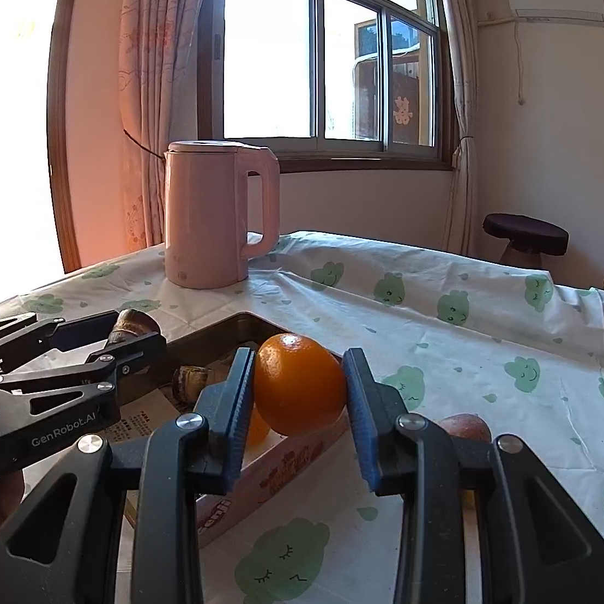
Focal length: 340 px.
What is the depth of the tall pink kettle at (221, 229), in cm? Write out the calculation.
True size ≈ 21.3 cm
Edge pixels: (221, 286), (223, 141)
Size in the image = sqrt((223 - 221)^2 + (286 - 141)^2) = 145 px
Distance from the camera = focal length * true size / size in the image = 340 * 21.3 / 145 = 49.9 cm
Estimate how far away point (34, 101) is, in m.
0.73
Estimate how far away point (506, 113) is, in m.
1.91
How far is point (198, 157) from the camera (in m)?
0.43
